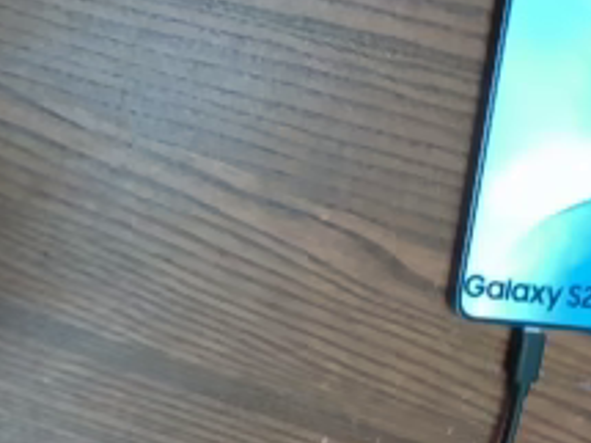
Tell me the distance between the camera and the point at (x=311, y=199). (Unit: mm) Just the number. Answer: 340
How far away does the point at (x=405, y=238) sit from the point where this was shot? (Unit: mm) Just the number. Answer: 357
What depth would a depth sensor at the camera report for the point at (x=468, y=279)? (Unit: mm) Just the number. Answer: 361
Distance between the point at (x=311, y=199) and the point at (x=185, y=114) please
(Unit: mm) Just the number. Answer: 58
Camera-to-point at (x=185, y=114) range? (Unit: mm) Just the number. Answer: 317
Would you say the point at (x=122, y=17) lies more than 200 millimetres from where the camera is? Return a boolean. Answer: True
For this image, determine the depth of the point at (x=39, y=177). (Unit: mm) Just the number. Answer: 301
